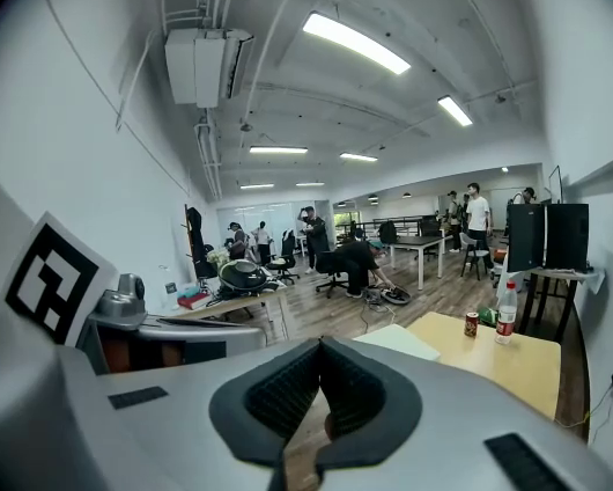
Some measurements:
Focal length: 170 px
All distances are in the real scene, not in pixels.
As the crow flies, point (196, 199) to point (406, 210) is 20.9ft.
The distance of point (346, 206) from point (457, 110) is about 14.6ft.
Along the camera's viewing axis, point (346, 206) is 19.9ft out.
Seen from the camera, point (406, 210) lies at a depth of 18.0ft.
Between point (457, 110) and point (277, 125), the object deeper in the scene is point (277, 125).
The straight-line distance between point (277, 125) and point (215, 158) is 5.4ft.
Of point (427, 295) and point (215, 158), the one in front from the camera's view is point (427, 295).
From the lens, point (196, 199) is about 12.5ft away.
